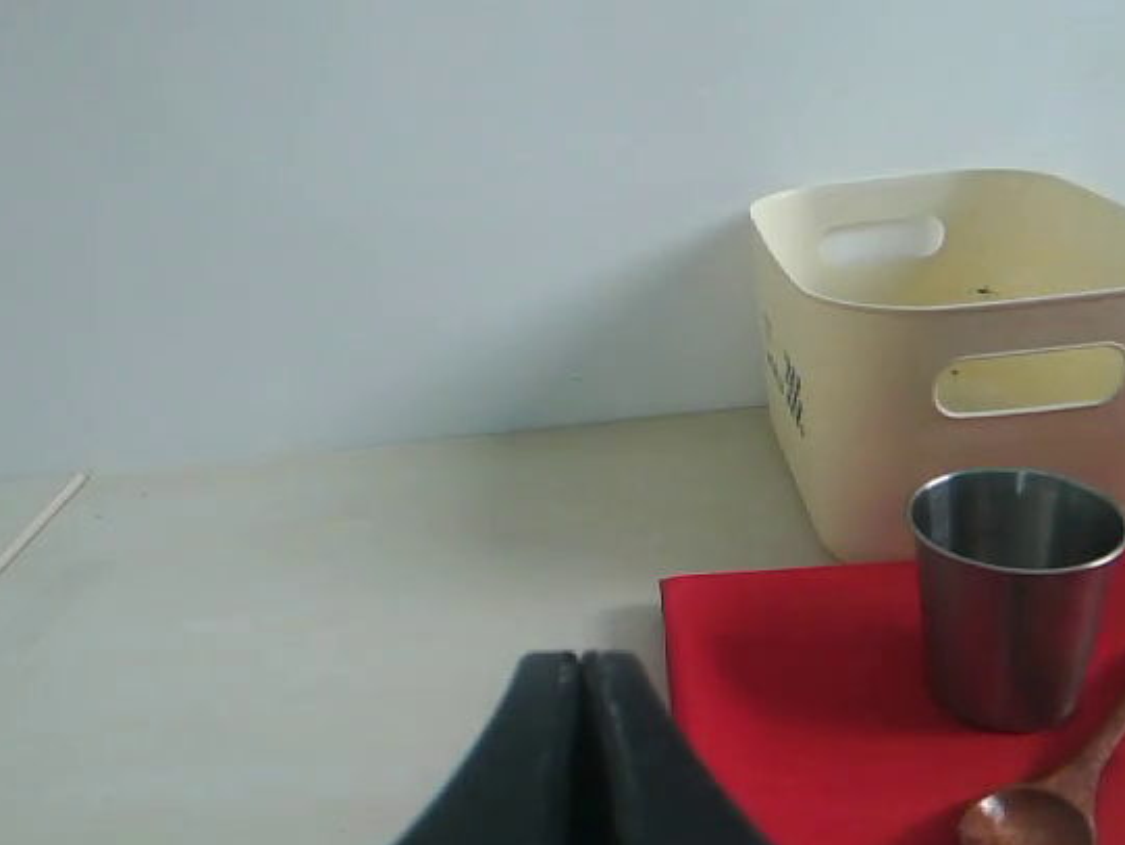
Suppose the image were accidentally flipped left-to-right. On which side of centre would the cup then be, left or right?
left
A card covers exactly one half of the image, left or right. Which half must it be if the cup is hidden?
right
